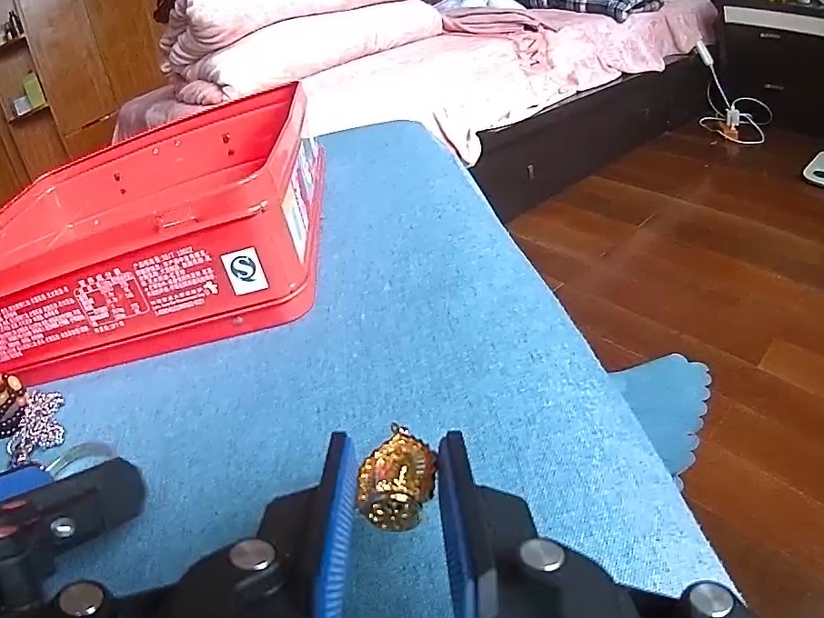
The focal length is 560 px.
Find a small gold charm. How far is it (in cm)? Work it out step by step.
Location: (396, 475)
Endpoints: (374, 525), (417, 438)
Span in the image = sqrt((417 - 374)^2 + (525 - 438)^2) = 97 px
Physical span ≈ 2.3 cm
Distance = focal length * physical span / span in the image = 560 * 2.3 / 97 = 13.3 cm
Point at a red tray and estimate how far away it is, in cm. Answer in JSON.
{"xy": [175, 238], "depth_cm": 21.8}
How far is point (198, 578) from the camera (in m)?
0.070
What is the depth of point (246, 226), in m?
0.219
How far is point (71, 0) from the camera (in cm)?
252.9
